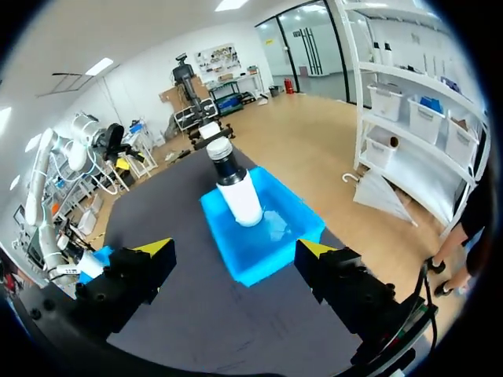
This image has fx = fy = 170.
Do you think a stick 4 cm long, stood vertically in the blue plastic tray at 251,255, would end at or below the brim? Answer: yes
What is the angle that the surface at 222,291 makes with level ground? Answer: 0 deg
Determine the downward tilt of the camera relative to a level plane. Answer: 42 deg
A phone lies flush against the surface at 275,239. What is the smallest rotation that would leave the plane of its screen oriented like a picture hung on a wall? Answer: 88 deg
